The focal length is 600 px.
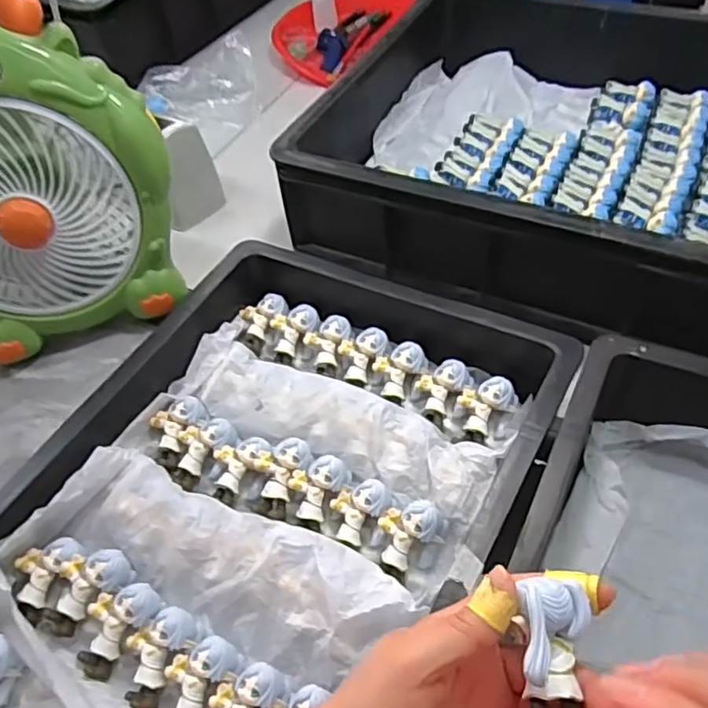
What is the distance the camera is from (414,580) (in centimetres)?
39.5

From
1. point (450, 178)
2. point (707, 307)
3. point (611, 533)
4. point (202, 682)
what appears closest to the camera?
point (202, 682)

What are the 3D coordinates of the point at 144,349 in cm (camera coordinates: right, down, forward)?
(-16.7, 0.0, 48.9)

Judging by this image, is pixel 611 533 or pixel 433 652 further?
pixel 611 533

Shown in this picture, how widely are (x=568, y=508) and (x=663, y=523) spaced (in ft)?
0.233

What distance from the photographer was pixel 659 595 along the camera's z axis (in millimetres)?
401

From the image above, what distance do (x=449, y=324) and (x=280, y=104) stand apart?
0.559m

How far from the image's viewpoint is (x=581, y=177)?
25.35 inches

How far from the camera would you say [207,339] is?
52.0 cm

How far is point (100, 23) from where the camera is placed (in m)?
0.894

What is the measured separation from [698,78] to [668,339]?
15.00 inches

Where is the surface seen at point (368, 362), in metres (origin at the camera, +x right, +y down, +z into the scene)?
(0.012, 0.011, 0.512)

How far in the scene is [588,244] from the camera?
19.88 inches

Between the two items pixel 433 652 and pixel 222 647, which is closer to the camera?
pixel 433 652

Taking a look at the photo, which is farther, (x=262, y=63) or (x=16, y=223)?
(x=262, y=63)

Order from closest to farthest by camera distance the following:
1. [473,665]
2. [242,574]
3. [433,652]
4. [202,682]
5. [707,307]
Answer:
[433,652] → [473,665] → [202,682] → [242,574] → [707,307]

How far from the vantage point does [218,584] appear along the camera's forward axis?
0.386 m

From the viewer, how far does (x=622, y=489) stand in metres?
0.456

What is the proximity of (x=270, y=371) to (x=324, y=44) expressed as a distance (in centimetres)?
65.3

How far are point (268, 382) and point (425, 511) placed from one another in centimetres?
17.8

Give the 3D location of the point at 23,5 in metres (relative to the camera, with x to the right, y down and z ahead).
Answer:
(-0.231, -0.238, 0.470)

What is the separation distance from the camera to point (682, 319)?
0.498 m

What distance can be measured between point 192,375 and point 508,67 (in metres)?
0.559
